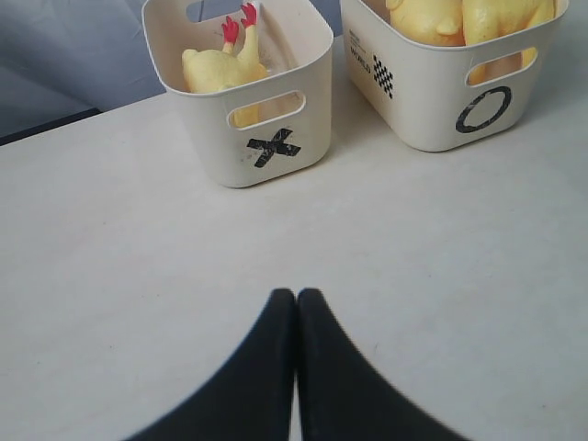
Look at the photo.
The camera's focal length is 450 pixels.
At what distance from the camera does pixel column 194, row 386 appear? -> 0.38 meters
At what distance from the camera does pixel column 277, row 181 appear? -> 0.53 meters
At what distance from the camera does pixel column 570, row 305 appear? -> 0.39 meters
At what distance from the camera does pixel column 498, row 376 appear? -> 0.36 meters
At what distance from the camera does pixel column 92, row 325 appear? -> 0.43 meters
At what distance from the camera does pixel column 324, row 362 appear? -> 0.08 meters
